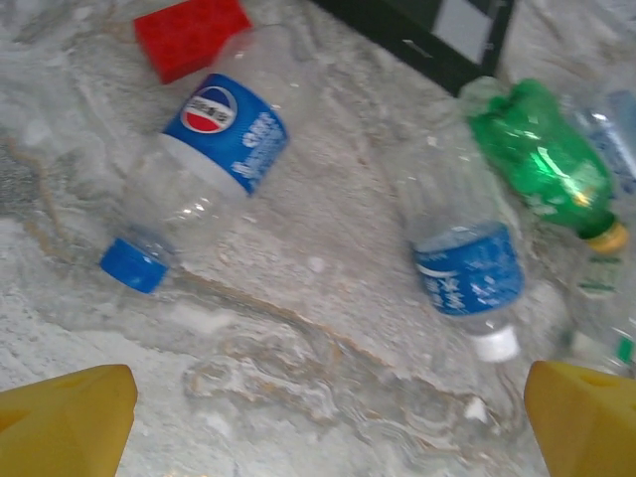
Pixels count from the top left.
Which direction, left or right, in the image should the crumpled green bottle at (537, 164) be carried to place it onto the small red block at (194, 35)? left
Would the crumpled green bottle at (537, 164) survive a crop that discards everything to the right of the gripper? no
